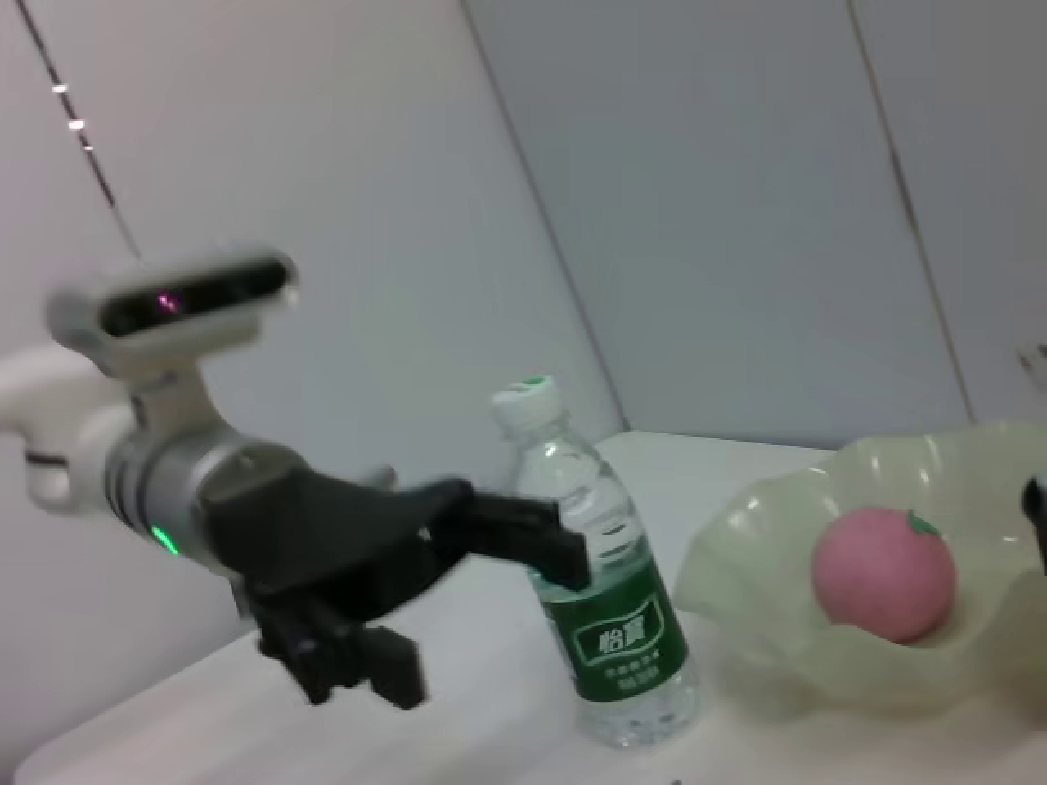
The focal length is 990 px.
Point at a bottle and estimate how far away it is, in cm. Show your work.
Location: (601, 597)
Opposite edges: (523, 382), (656, 739)
Span in pixels = √((656 − 523)² + (739 − 382)²) = 381 px
Physical span ≈ 17.6 cm
Depth = focal length × physical span / span in pixels = 990 × 17.6 / 381 = 45.7 cm
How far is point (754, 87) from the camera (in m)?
0.65
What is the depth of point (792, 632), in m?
0.49
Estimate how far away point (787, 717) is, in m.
0.44
